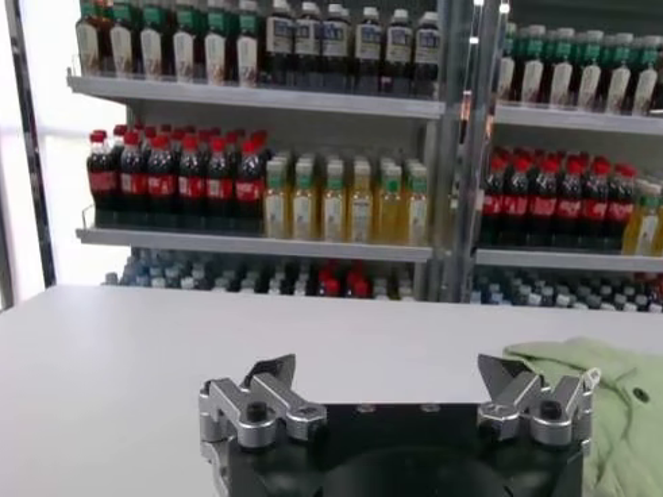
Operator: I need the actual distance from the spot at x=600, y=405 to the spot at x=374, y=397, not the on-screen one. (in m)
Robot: 0.191
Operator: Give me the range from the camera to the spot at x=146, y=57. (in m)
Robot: 1.084
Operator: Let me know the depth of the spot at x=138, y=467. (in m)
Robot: 0.321
